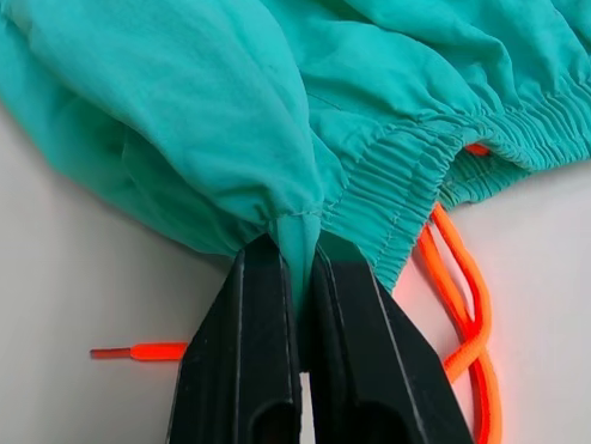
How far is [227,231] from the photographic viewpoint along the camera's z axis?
0.356 feet

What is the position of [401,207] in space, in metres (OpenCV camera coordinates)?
(0.027, -0.004, 0.124)

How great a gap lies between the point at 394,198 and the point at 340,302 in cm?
6.1

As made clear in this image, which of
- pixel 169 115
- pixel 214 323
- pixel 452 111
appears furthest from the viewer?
pixel 452 111

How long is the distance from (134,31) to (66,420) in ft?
0.358

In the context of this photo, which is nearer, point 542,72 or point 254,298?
point 254,298

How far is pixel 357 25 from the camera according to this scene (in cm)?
14.8

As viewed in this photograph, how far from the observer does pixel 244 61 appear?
10.2 cm

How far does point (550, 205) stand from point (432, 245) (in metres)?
0.048

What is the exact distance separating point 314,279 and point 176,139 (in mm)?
43

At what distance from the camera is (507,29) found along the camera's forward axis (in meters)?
0.152

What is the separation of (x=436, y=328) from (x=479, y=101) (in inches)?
2.73

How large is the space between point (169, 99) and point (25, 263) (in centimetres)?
9.4

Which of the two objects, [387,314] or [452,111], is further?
[452,111]

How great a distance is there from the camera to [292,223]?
0.261ft

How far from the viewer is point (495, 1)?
15.3 centimetres

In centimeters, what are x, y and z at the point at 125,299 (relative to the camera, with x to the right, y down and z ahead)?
(-5.5, 2.5, 14.8)

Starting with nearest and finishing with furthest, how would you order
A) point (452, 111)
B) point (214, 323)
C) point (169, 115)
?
point (214, 323)
point (169, 115)
point (452, 111)

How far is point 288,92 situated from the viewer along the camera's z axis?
10.4 cm

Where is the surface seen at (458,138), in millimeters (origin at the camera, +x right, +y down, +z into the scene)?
(44, -23, 128)

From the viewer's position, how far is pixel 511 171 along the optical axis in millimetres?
146

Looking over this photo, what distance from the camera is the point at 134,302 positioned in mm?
147

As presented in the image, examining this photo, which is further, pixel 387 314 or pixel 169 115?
pixel 169 115
